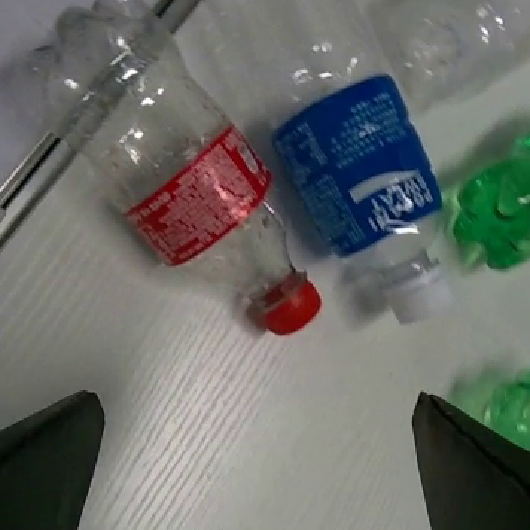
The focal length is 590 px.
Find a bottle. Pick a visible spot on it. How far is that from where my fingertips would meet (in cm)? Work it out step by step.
Where the fingertips would meet: pixel (255, 408), depth ≈ 14.9 cm
Bottle: pixel (185, 177), depth ≈ 22.8 cm
Forward = object depth - fingertip depth = 22.8 - 14.9 = 7.9 cm
Right of the fingertips ≈ -3.1 cm
Down from the fingertips ≈ -8.1 cm
Total distance = sqrt(forward^2 + right^2 + down^2) = sqrt(7.9^2 + (-3.1)^2 + (-8.1)^2) = 11.7 cm
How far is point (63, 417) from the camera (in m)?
0.13
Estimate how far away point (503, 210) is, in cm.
32.1
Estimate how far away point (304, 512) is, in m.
0.30
